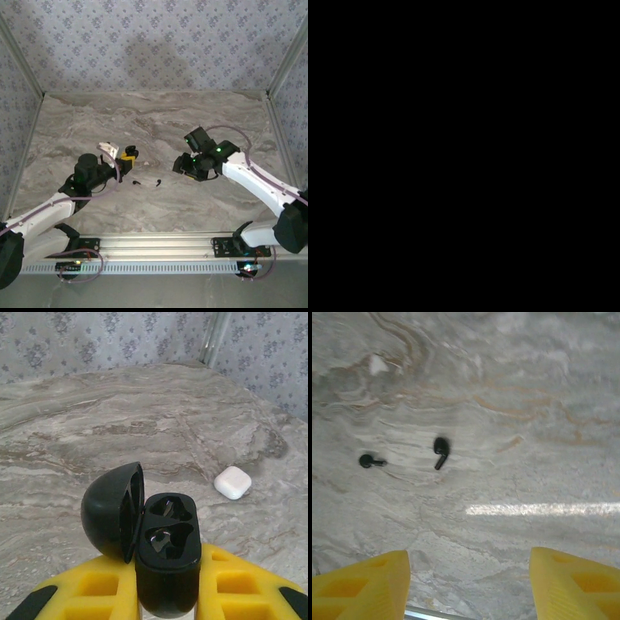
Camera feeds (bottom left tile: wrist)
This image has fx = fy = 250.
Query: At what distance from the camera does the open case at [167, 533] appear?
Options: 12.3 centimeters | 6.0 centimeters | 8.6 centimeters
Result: 8.6 centimeters
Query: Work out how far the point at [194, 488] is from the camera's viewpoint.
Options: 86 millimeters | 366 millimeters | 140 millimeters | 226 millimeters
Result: 366 millimeters
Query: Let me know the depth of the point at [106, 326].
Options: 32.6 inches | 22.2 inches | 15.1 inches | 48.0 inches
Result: 22.2 inches
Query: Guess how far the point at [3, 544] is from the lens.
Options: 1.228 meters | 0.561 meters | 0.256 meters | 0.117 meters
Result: 0.256 meters
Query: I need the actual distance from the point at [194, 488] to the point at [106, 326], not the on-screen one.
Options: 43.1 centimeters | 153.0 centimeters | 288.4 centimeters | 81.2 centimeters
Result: 43.1 centimeters
